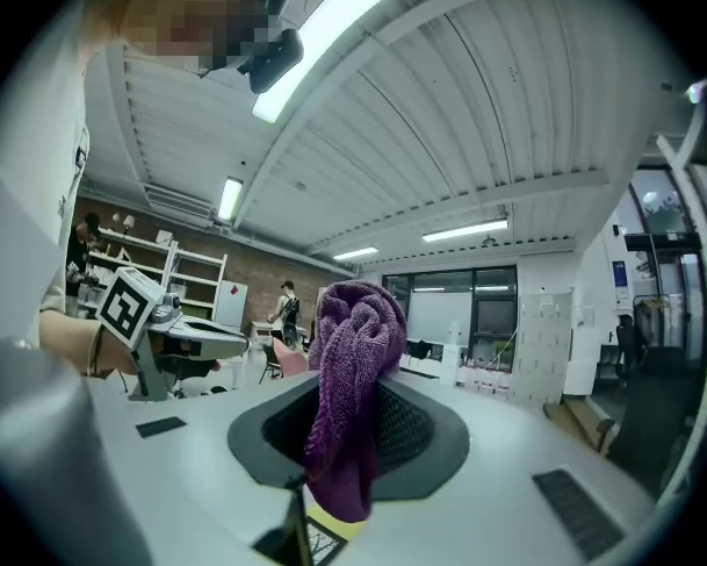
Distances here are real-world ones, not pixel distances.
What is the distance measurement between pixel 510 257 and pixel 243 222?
5.81 m

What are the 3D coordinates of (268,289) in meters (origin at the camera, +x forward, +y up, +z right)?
(4.092, -0.171, -2.096)

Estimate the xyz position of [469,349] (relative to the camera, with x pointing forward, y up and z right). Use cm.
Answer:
(333.7, -145.1, 255.7)

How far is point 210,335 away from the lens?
0.596 ft

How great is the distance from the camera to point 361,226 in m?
3.23

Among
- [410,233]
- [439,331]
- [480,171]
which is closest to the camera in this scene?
[480,171]

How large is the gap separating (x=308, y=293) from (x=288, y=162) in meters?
3.55

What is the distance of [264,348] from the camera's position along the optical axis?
222.5 centimetres

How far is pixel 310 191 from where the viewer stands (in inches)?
92.64

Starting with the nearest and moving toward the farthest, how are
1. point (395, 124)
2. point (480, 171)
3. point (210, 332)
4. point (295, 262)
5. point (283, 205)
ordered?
1. point (210, 332)
2. point (395, 124)
3. point (480, 171)
4. point (283, 205)
5. point (295, 262)

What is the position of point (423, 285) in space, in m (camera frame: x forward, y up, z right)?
(4.509, -0.061, 1.855)

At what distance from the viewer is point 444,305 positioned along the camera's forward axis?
4008mm

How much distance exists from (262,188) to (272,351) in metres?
2.38

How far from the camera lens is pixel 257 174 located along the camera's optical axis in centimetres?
175.0

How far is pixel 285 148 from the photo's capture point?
135.2 centimetres

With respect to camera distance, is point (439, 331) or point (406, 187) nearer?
point (406, 187)

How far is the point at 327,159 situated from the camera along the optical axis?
175.7 cm

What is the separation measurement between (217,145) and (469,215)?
354.9 centimetres

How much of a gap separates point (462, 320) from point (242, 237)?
5.26m

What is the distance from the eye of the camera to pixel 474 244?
3.23m

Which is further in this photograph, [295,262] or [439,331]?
[295,262]

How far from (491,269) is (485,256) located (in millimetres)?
357
